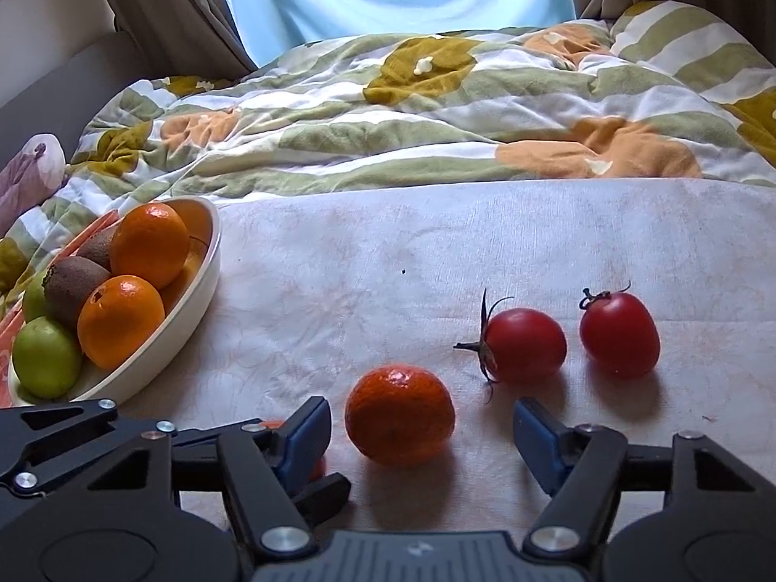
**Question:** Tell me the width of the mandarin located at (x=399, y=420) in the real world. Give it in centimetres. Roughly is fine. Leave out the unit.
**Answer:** 4

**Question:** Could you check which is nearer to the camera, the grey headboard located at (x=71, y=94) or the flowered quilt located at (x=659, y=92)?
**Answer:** flowered quilt

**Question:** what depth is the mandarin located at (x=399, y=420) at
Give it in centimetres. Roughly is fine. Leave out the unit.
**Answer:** 14

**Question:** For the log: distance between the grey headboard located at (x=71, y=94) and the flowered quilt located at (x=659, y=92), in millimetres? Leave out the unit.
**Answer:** 1590

